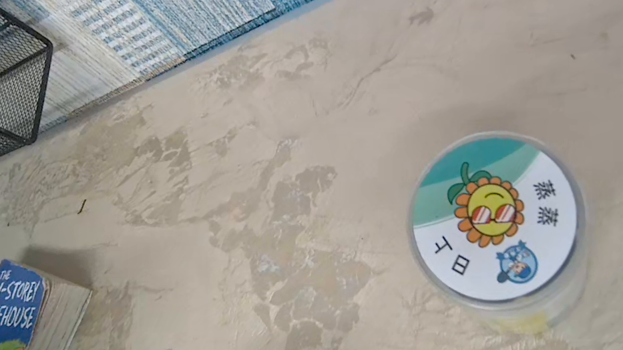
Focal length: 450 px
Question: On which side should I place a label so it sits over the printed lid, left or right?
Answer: right

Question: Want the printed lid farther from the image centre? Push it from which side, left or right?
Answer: left

